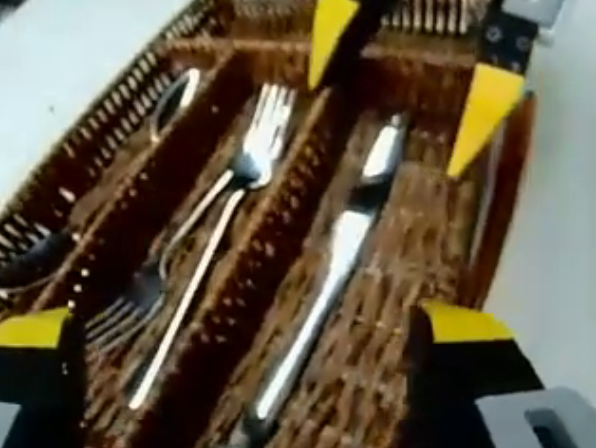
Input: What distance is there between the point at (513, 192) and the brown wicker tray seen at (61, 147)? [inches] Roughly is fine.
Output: About 11 inches.
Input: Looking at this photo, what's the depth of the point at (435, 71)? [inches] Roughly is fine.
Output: About 8 inches.
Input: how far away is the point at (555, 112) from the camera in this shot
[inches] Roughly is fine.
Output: About 9 inches.
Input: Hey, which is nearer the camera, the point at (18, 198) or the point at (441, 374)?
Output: The point at (441, 374).
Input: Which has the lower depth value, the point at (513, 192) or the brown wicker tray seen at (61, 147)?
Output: The point at (513, 192).
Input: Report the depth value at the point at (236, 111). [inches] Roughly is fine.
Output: About 11 inches.
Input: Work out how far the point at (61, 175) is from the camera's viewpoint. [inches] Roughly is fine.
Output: About 10 inches.
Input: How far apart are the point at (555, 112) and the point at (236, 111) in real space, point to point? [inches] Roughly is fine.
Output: About 9 inches.
